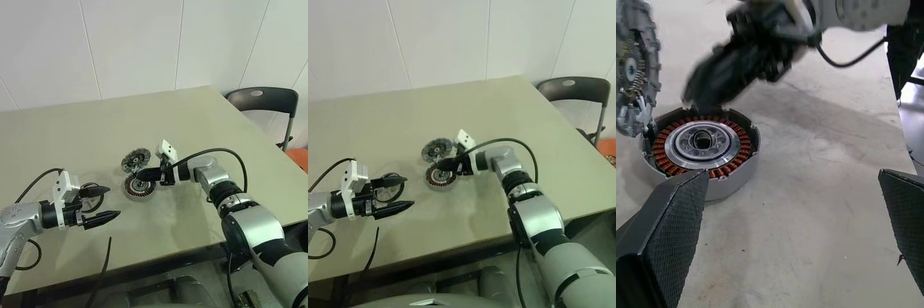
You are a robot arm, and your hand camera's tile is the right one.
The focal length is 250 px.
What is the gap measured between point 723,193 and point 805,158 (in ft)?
0.289

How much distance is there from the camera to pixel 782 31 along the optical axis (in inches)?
7.21

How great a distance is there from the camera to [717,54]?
196 mm

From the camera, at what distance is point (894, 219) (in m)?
0.094

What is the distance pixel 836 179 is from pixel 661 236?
0.181 metres

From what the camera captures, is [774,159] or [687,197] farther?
[774,159]

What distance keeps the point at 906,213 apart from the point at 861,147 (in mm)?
186

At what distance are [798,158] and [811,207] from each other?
0.053 m

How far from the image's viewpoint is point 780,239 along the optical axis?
175mm

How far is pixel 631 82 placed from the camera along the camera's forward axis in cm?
16.0

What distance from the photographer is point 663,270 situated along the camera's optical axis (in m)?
0.065

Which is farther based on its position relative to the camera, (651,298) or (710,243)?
(710,243)

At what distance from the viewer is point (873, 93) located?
0.350 meters

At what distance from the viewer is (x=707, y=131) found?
208mm

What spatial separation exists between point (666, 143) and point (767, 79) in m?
0.095

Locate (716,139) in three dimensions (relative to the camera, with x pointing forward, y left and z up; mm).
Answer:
(204, 43, 11)

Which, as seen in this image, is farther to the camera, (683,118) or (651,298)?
(683,118)

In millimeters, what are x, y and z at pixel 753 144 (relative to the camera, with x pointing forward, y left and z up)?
(213, 14, 8)

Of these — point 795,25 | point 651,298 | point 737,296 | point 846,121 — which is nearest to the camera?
point 651,298

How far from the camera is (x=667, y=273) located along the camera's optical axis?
0.067 metres

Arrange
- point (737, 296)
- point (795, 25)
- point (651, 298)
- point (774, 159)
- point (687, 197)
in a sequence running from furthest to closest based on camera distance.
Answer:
point (774, 159), point (795, 25), point (737, 296), point (687, 197), point (651, 298)

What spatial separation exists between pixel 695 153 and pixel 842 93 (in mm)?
226

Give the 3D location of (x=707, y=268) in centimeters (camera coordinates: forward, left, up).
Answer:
(15.5, 3.8, -7.1)
